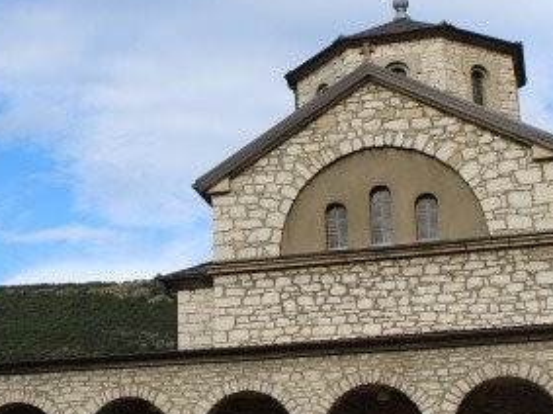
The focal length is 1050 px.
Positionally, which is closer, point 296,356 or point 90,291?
point 296,356

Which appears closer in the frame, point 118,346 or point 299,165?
point 299,165

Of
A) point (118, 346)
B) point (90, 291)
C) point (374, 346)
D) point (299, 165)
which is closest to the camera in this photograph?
point (374, 346)

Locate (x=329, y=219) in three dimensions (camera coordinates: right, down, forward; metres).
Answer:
(0.98, 0.24, 19.92)

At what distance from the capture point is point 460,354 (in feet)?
54.3

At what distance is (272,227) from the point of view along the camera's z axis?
65.3 feet

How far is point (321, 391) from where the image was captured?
16.8 meters

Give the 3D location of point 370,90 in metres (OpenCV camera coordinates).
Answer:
(1.77, -2.21, 20.32)

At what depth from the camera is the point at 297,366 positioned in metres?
17.0

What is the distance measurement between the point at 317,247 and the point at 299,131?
2297mm

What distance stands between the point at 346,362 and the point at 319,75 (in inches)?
462

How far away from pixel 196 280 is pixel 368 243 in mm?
3466

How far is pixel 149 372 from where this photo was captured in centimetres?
1763

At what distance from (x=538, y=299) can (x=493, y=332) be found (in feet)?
8.17

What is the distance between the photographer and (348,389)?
16.7 meters

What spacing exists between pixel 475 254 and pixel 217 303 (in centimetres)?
473

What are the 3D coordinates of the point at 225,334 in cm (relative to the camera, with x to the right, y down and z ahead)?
(-94, 237, 1937)

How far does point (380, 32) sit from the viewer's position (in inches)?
1037

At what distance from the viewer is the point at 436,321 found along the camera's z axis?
18.7 m

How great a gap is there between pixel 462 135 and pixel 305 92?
8257mm

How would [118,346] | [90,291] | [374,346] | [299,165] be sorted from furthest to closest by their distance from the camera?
[90,291]
[118,346]
[299,165]
[374,346]

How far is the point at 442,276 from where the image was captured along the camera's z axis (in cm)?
1893

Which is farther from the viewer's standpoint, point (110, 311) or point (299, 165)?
point (110, 311)
